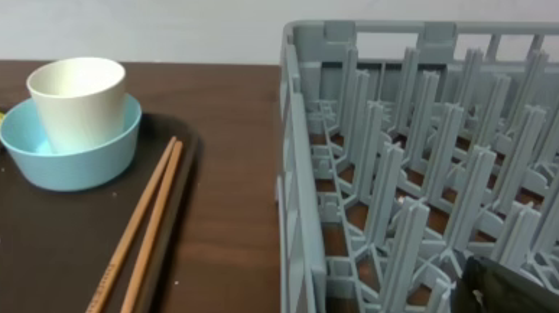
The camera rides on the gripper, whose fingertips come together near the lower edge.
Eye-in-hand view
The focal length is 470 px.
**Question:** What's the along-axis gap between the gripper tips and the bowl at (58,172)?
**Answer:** 246 mm

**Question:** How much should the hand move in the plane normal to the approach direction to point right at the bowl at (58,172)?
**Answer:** Left by 125 mm; down by 111 mm

